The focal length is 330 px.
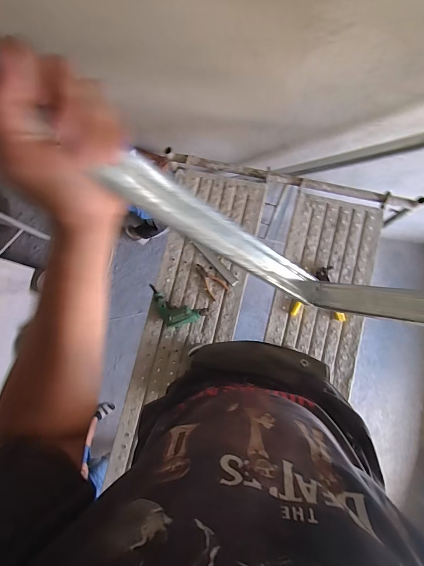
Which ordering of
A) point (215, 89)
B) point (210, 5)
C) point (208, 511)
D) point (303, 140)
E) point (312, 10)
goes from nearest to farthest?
point (208, 511) < point (312, 10) < point (210, 5) < point (215, 89) < point (303, 140)

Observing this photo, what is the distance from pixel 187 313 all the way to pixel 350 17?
1313mm

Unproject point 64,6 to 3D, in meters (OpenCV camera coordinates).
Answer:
(-0.654, -1.223, 1.478)

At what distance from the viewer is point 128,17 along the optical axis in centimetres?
149.1

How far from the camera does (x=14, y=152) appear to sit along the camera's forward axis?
0.204 meters

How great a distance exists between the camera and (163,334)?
1.505m

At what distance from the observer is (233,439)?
34.4cm

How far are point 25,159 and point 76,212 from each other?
47 millimetres

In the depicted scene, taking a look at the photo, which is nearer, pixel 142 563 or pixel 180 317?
pixel 142 563

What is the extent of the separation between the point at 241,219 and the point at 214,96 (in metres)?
0.672

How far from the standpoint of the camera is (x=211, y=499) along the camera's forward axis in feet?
0.858

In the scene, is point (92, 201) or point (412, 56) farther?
point (412, 56)

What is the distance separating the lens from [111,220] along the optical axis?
11.08 inches

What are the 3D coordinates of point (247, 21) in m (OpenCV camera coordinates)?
(0.151, -1.125, 1.435)

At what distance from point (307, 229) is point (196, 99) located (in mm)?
880

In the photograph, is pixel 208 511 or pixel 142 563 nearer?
pixel 142 563

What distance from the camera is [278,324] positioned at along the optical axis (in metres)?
1.503

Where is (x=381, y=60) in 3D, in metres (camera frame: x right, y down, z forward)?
(0.709, -0.932, 1.401)

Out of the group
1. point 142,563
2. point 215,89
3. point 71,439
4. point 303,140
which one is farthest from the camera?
point 303,140

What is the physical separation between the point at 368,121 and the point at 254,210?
0.769 meters

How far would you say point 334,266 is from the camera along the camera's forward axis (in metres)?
1.521

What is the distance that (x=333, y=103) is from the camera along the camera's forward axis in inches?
64.33

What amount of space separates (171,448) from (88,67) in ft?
5.957
